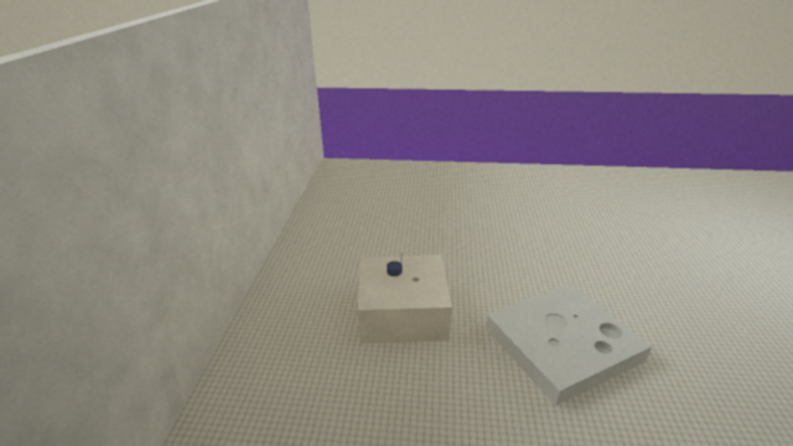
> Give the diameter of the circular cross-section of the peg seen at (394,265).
1.1 inches
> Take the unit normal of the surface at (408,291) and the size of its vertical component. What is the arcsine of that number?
90°
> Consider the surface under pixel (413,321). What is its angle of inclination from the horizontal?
90°
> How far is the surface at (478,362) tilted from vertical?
90°
